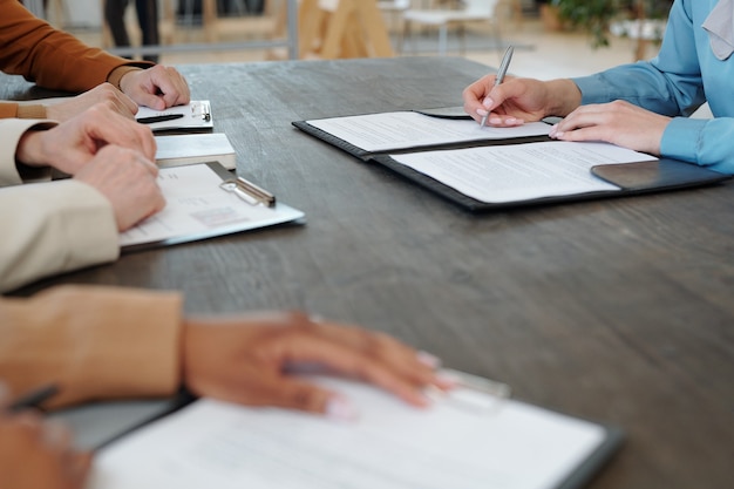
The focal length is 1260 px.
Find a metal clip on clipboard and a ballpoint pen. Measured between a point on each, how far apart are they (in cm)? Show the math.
Metal clip on clipboard: pixel (473, 392), depth ≈ 95.7 cm
Ballpoint pen: pixel (501, 74), depth ≈ 166.6 cm
Gap in the image plane ≈ 34.9 cm
Depth gap = 166.6 − 95.7 = 70.9 cm
Distance = √(gap in the image plane² + depth gap²) = √(34.9² + 70.9²) = 79.0 cm
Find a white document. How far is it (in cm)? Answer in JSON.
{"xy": [522, 169], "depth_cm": 139.5}
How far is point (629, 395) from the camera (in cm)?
96.9
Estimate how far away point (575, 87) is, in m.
1.764
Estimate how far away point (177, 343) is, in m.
0.958
